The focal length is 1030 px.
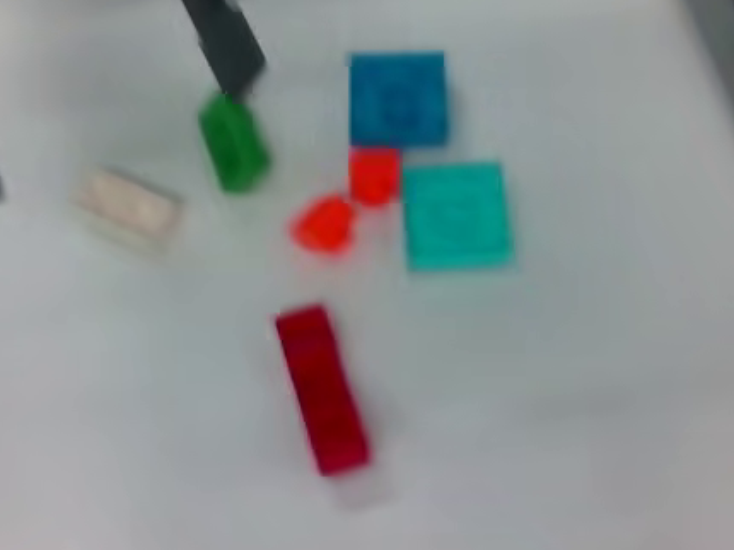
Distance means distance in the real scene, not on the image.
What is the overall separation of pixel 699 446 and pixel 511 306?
0.065 metres

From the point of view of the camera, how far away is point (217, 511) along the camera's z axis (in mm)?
292

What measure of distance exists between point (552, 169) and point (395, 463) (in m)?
0.109

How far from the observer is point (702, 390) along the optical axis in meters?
0.306

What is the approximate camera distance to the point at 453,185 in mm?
324

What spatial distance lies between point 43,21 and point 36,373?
133 millimetres

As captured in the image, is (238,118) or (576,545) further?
(238,118)

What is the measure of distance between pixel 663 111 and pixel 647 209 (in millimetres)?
37

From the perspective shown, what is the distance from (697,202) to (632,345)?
5.4 cm

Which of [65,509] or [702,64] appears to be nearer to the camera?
[65,509]

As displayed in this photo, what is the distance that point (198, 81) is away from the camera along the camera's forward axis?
353 millimetres

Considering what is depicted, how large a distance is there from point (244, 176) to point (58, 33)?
0.097 meters

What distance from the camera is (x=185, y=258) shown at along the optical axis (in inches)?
12.82

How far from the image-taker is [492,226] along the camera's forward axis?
318mm

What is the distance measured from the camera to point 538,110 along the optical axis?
0.346 metres

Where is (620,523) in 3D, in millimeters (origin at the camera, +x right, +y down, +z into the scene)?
(69, 68, 291)

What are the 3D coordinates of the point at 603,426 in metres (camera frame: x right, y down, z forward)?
(0.068, 0.043, 0.302)

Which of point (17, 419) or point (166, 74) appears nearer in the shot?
point (17, 419)

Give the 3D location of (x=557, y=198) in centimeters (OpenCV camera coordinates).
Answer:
(6.0, -2.4, 33.2)

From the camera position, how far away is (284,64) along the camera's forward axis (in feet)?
1.167

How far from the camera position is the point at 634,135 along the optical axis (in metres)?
0.341
